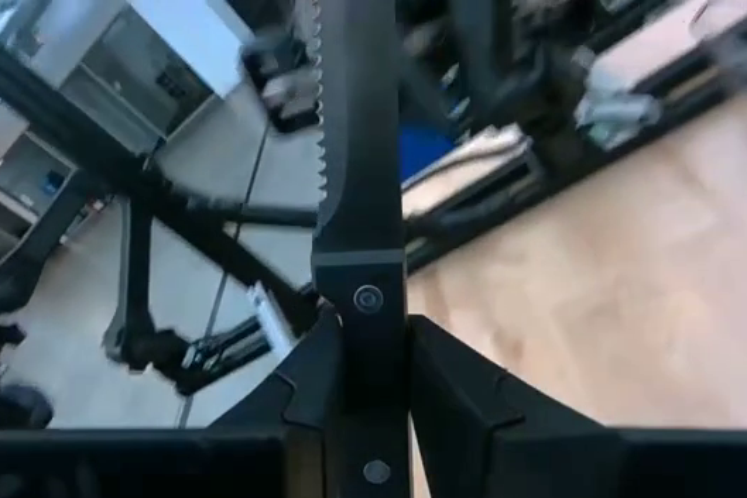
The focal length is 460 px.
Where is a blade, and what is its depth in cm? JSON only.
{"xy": [353, 44], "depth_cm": 9.3}
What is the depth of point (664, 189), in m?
0.393
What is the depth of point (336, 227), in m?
0.095
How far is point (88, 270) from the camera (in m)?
5.241
